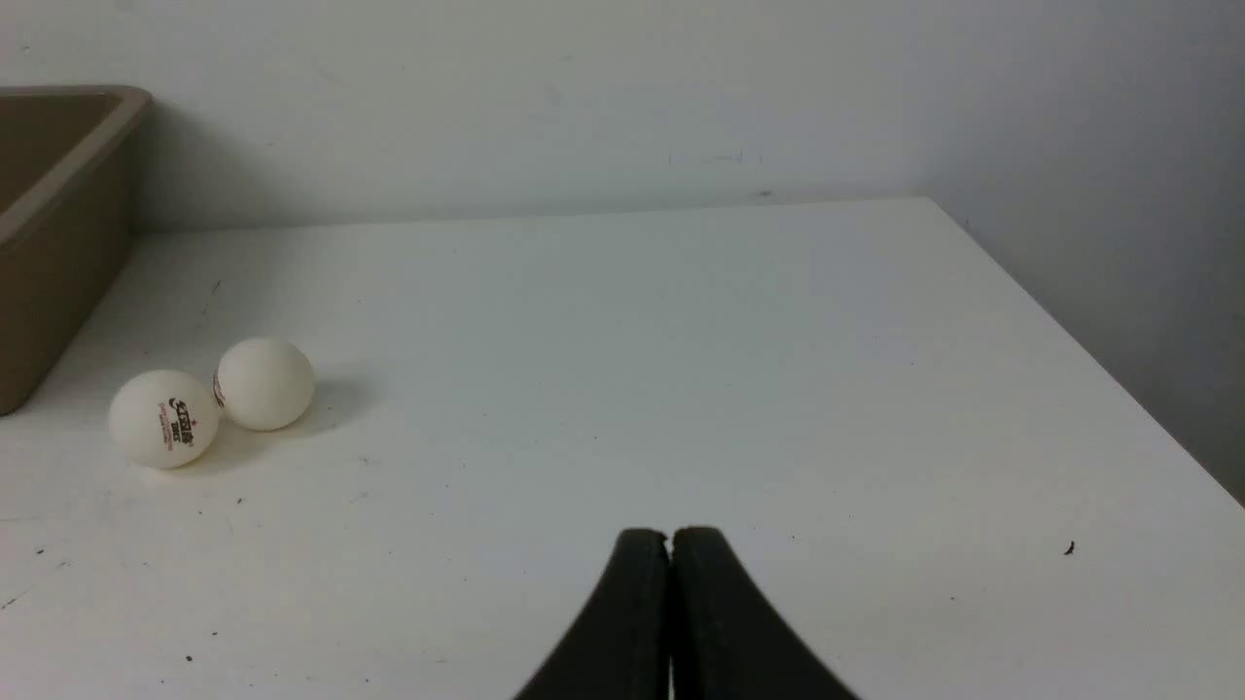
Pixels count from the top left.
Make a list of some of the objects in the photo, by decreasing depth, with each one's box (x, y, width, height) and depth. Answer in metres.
- brown box: [0, 86, 151, 329], 0.407 m
- white ping pong ball: [213, 337, 102, 94], 0.373 m
- white ping pong ball: [108, 370, 111, 99], 0.351 m

